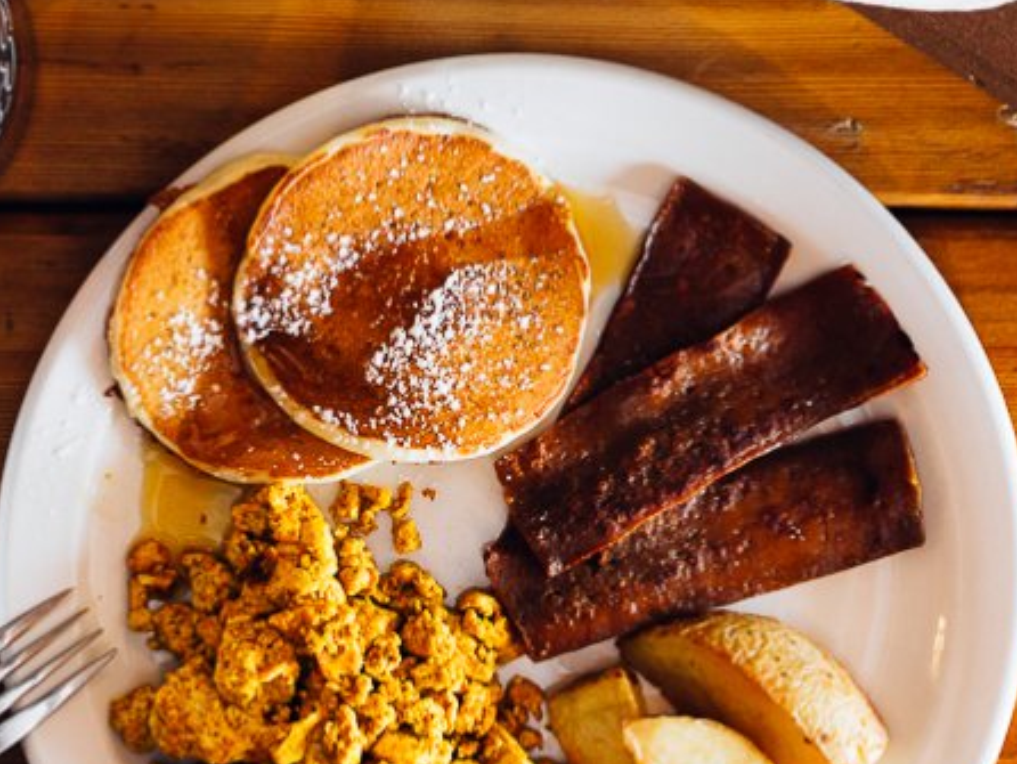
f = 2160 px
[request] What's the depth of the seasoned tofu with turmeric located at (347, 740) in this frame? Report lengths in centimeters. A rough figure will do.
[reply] The camera is 51 cm from the seasoned tofu with turmeric located at (347, 740).
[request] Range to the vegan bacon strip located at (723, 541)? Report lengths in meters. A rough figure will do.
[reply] The camera is 0.55 m from the vegan bacon strip located at (723, 541).
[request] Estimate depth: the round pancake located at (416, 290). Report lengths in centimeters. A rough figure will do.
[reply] About 54 cm from the camera.
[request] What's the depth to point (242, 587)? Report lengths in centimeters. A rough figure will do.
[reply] It's 54 cm away.
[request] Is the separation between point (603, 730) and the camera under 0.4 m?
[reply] no
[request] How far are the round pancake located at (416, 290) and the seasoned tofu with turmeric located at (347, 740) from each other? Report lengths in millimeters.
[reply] 112 mm or so.
